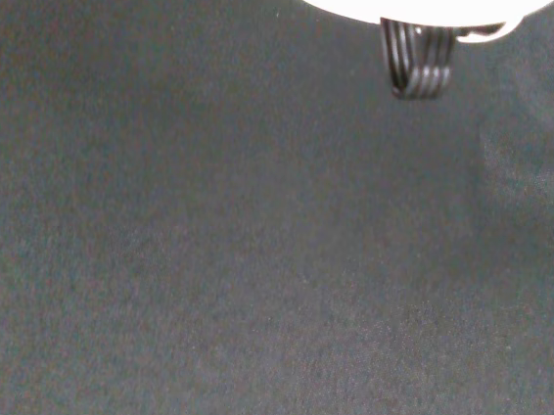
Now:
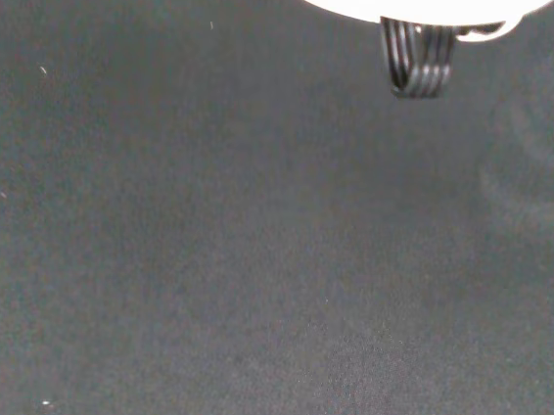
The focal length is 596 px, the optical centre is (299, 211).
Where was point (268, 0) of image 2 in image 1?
out of view
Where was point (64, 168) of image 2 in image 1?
out of view
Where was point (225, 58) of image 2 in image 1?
[188, 0]
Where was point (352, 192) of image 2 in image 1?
[335, 158]
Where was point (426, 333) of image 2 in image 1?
[416, 318]
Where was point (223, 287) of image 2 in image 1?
[187, 266]
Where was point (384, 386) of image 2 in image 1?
[368, 377]
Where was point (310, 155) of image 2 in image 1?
[287, 115]
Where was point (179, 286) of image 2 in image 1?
[136, 265]
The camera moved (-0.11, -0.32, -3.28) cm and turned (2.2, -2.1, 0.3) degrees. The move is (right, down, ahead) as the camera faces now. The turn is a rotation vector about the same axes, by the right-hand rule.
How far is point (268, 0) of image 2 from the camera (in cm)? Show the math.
Same point in image 1: out of view, so can't triangulate
Estimated depth ≈ 25.9 cm
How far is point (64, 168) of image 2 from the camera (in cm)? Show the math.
Same point in image 1: out of view, so can't triangulate
Estimated depth ≈ 27.0 cm
